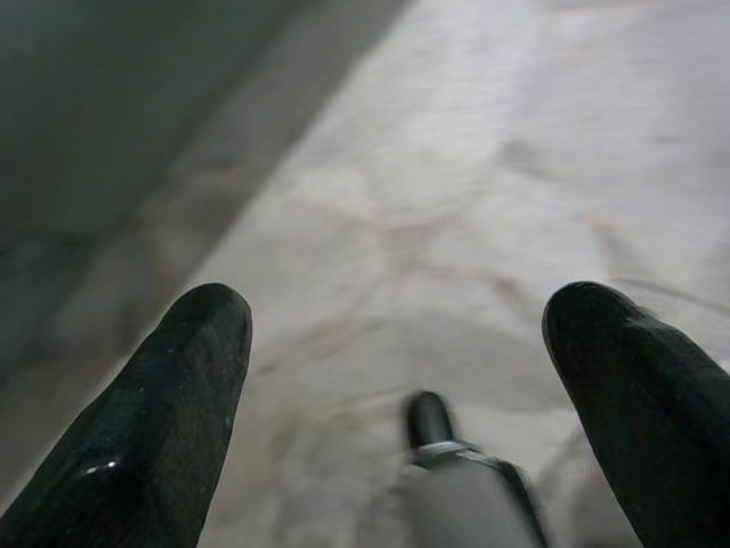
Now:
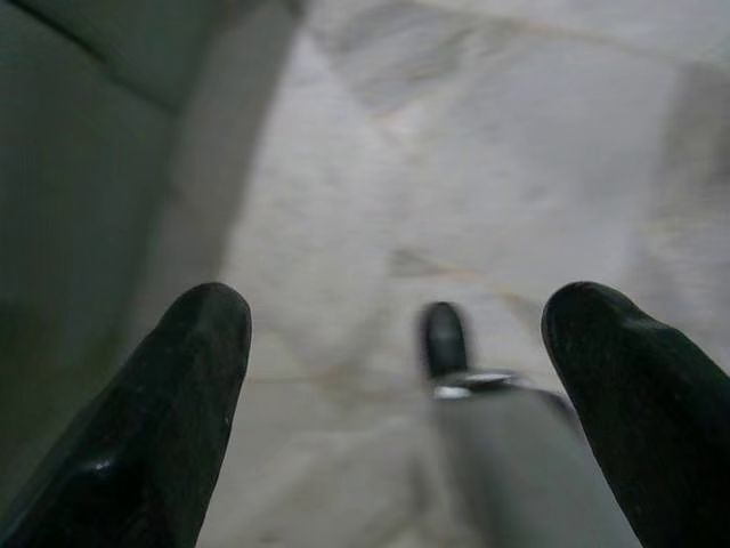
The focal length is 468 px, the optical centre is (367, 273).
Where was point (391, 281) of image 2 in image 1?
[497, 166]
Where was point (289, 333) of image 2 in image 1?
[374, 177]
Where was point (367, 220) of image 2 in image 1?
[499, 99]
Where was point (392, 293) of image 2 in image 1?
[493, 179]
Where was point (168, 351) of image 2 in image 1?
on the gripper
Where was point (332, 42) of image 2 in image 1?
out of view
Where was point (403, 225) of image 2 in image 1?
[531, 118]
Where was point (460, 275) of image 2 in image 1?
[565, 188]
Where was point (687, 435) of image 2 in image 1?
on the gripper
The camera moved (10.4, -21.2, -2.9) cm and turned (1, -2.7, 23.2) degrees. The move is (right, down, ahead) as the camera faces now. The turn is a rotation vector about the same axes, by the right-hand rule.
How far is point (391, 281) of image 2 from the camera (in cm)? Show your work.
In image 1: (497, 166)
Lens distortion: small
Without the rotation = (497, 166) rotated by (-1, 2.7, -23.2) degrees = (468, 126)
Shift in y = 126 - 281 = -155 px
Pixels from centre = 126 - 273 = -147 px
Depth = (focal length * move down - pixels from centre * move ahead) / shift = (468 * (-21.2) - (-147) * (-2.9)) / (-155) = (-9921.6 - 426.3) / (-155) = -10347.9 / (-155) = 66.8 cm
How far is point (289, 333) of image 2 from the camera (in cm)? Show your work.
In image 1: (374, 177)
Lens distortion: small
Without the rotation = (374, 177) rotated by (-1, 2.7, -23.2) degrees = (359, 186)
Shift in y = 186 - 333 = -147 px
Pixels from centre = 186 - 273 = -87 px
Depth = (focal length * move down - pixels from centre * move ahead) / shift = (468 * (-21.2) - (-87) * (-2.9)) / (-147) = (-9921.6 - 252.3) / (-147) = -10173.9 / (-147) = 69.2 cm
